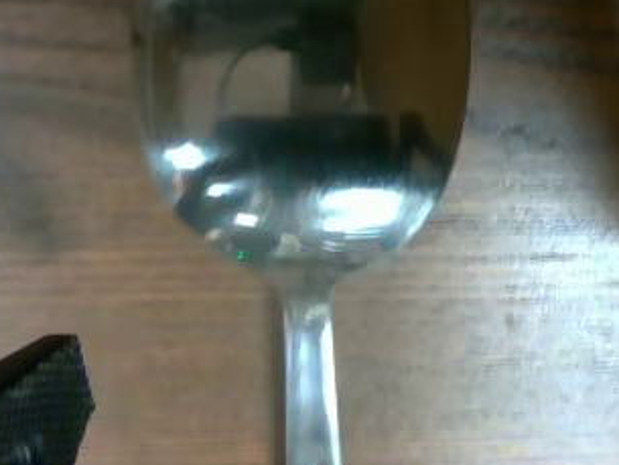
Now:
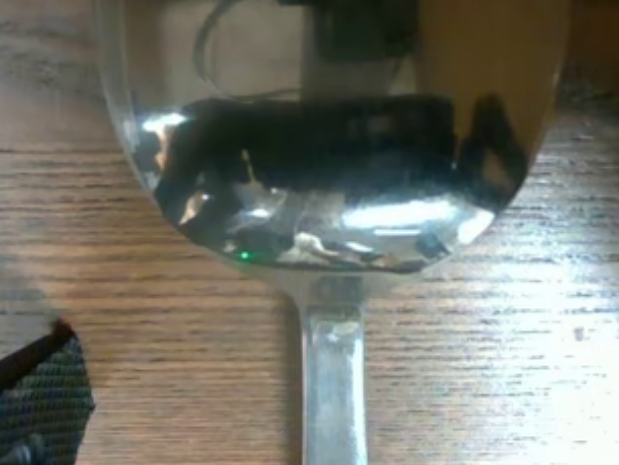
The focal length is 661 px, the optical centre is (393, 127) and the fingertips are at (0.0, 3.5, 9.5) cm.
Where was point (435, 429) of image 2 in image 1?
[397, 405]
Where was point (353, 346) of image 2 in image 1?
[325, 327]
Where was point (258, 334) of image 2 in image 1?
[249, 323]
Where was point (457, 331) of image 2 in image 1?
[411, 319]
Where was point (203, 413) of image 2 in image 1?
[205, 392]
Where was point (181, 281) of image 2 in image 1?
[187, 279]
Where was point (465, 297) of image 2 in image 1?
[416, 290]
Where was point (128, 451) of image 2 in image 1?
[142, 428]
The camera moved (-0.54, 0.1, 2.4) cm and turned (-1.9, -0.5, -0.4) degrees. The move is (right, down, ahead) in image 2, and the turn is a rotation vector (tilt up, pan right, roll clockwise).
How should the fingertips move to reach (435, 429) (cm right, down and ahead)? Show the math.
Match in image 1: (397, 405)
Lens distortion: small
Corrected for the turn = (397, 405) rotated by (1.9, 0.5, 0.4) degrees = (401, 380)
Shift in y = 380 - 429 = -49 px
Pixels from centre = 380 - 127 = 253 px
Depth = (focal length × move down - pixels from centre × move ahead) / shift = (661 × 0.1 - 253 × 2.4) / (-49) = (66.1 - 607.2) / (-49) = -541.1 / (-49) = 11.0 cm
Right of the camera = (x - centre x) × depth / focal length = (435 - 393) × 11.0 / 661 = 0.7 cm
Down from the camera = (y - centre y) × depth / focal length = (429 - 127) × 11.0 / 661 = 5.0 cm
Offset = (right, down, depth) - fingertips = (0.7, 5.0, 11.0) - (0.0, 3.5, 9.5) = (0.7, 1.5, 1.5) cm
Would closing now pinch that exact spot? no
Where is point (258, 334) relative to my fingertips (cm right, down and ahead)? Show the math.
Match in image 1: (249, 323)
Lens distortion: small
Corrected for the turn = (249, 323) rotated by (1.9, 0.5, 0.4) degrees = (255, 298)
Shift in y = 298 - 334 = -36 px
Pixels from centre = 298 - 127 = 171 px
Depth = (focal length × move down - pixels from centre × move ahead) / shift = (661 × 0.1 - 171 × 2.4) / (-36) = (66.1 - 410.4) / (-36) = -344.3 / (-36) = 9.6 cm
Right of the camera = (x - centre x) × depth / focal length = (258 - 393) × 9.6 / 661 = -2.0 cm
Down from the camera = (y - centre y) × depth / focal length = (334 - 127) × 9.6 / 661 = 3.0 cm
Offset = (right, down, depth) - fingertips = (-2.0, 3.0, 9.6) - (0.0, 3.5, 9.5) = (-2.0, -0.5, 0.1) cm
Would closing now pinch that exact spot? yes
